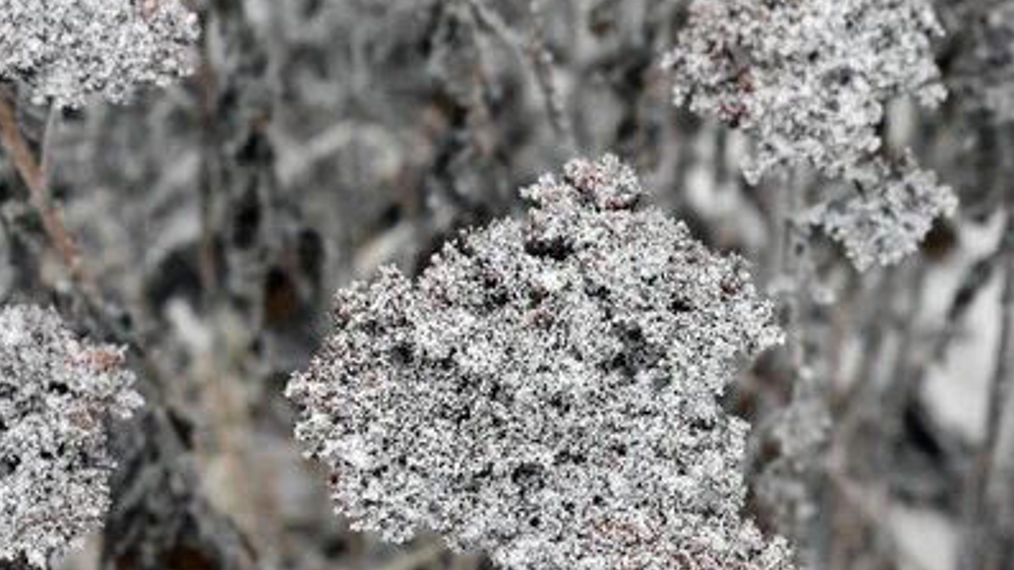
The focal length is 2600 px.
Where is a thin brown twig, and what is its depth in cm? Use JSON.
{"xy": [24, 164], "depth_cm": 45.2}
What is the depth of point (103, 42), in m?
0.419
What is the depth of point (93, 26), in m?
0.419
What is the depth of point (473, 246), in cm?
40.6
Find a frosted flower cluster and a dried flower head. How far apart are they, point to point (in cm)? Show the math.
Frosted flower cluster: at (606, 540), depth ≈ 39.0 cm
Dried flower head: at (540, 382), depth ≈ 39.4 cm
Gap in the image plane ≈ 2.6 cm
Depth gap = 39.4 - 39.0 = 0.4 cm
Total distance = √(gap in the image plane² + depth gap²) = √(2.6² + 0.4²) = 2.6 cm
